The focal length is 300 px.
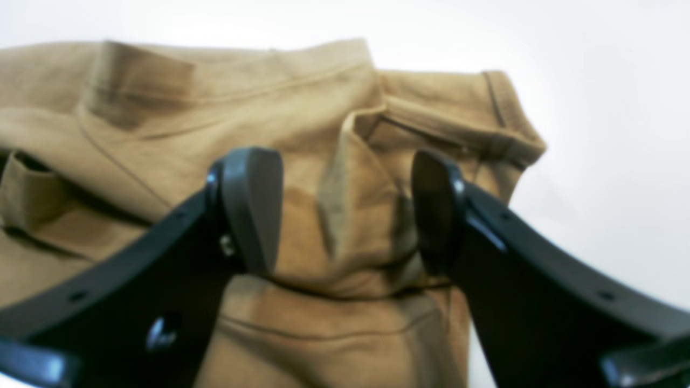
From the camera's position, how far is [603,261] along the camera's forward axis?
0.124 m

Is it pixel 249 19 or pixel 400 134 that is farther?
pixel 249 19

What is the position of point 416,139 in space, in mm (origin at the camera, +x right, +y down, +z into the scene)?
(29, -22, 120)

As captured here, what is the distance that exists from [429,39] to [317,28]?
0.061 m

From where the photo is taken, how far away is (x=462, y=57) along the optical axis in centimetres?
15.3

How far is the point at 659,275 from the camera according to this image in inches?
4.78

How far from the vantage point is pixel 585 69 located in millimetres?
146

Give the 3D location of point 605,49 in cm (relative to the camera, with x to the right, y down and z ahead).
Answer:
(13.2, -7.4, 14.9)

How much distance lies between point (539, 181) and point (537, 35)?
80 mm

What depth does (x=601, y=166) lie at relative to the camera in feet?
0.440

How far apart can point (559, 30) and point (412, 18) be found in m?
0.076

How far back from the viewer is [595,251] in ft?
0.410

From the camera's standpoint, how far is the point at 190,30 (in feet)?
0.552

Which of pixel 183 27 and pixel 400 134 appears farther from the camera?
pixel 183 27

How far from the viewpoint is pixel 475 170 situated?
0.117m

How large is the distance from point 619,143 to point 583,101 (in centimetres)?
2.5
